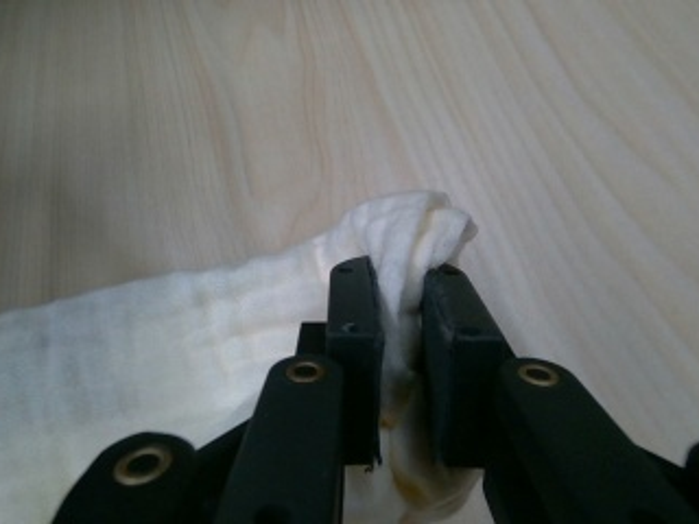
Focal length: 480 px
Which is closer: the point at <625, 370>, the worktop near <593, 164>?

the point at <625, 370>

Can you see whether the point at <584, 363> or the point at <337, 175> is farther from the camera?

the point at <337, 175>

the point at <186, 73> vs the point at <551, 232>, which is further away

the point at <186, 73>

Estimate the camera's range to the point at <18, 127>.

about 0.197 m

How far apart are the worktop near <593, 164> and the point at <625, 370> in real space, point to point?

about 0.076 m

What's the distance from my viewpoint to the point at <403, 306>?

about 0.093 m

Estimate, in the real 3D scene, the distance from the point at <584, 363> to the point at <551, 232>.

about 0.045 m

